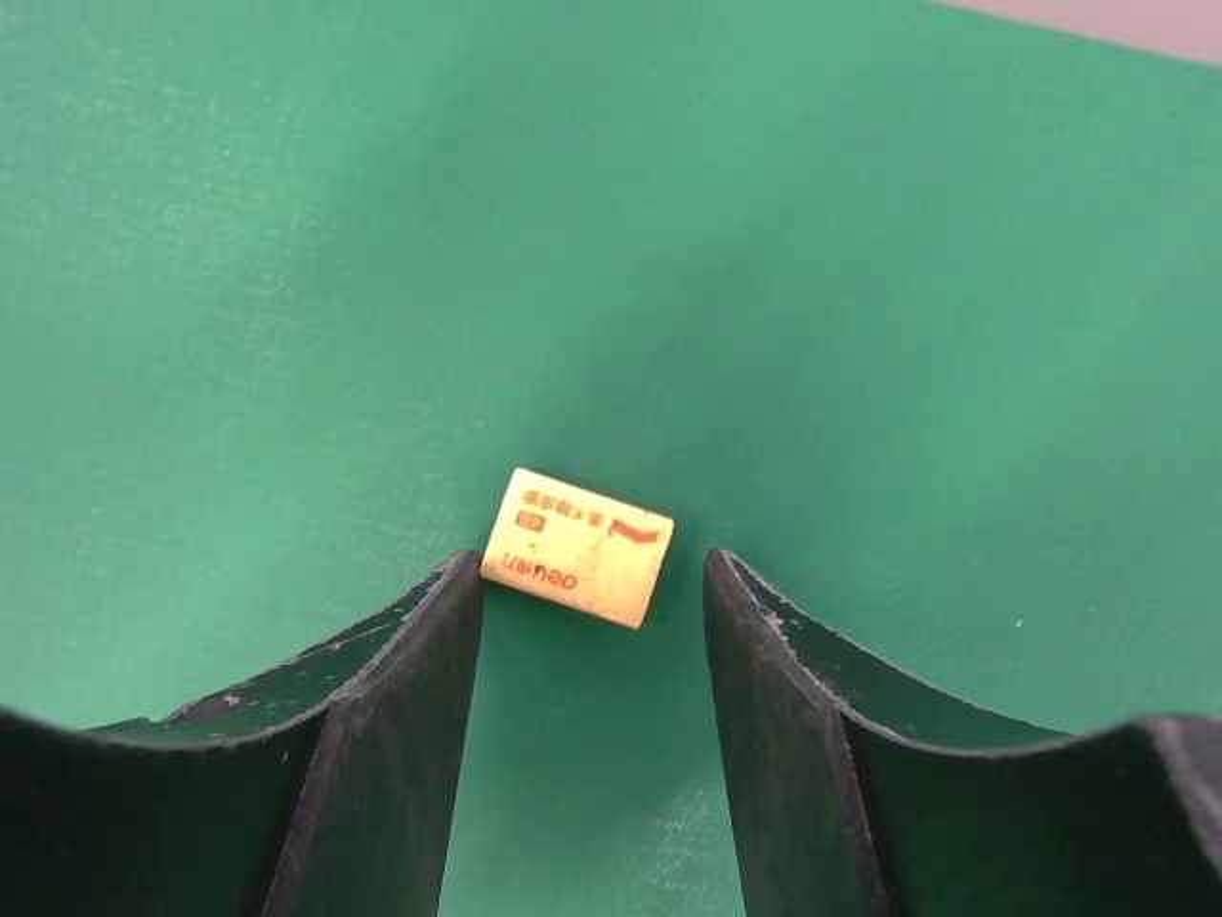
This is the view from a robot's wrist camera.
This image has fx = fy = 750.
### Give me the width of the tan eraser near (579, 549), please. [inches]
I'd put it at 0.8in.

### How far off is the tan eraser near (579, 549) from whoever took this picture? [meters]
That's 0.135m.

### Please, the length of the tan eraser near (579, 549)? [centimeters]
Around 3.2cm long.

